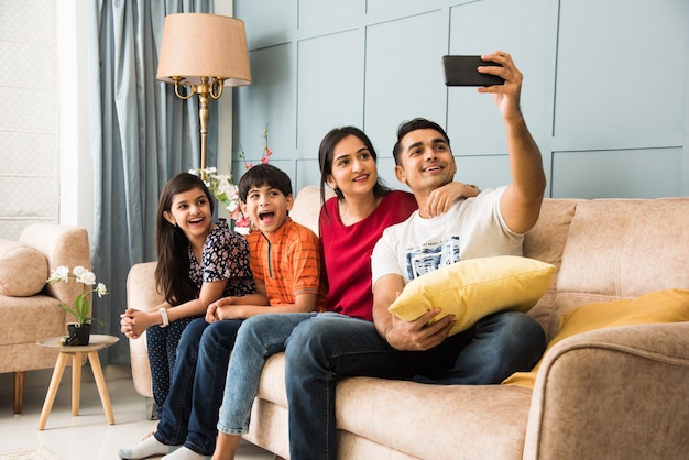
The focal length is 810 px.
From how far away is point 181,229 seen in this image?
116 inches

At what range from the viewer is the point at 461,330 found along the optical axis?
6.45ft

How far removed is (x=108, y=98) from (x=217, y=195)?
0.81 m

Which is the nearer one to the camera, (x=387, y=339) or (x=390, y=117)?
(x=387, y=339)

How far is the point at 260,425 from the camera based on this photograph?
240 cm

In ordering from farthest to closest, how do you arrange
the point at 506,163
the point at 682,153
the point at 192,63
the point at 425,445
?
the point at 192,63 > the point at 506,163 > the point at 682,153 > the point at 425,445

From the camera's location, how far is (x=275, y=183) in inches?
105

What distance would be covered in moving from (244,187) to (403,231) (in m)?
0.69

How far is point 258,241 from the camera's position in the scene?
2738mm

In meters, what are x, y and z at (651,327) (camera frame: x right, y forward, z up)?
(0.57, 1.51, -0.18)

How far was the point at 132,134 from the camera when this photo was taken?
3.92 m

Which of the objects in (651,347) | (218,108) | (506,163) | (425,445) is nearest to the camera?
(651,347)

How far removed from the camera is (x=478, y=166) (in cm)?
297

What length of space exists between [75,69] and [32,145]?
472mm

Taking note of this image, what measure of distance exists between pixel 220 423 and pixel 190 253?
82 cm

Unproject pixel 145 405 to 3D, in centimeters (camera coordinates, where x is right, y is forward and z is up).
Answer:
(-82, 334, -72)

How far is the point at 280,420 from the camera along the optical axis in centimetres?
231

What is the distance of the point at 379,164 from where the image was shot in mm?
3432

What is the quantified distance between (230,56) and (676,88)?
2.07 m

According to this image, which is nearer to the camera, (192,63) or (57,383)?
(57,383)

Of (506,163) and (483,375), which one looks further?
(506,163)

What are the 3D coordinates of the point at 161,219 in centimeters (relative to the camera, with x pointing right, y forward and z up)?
(-66, 292, 4)

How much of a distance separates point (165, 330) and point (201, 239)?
0.35m
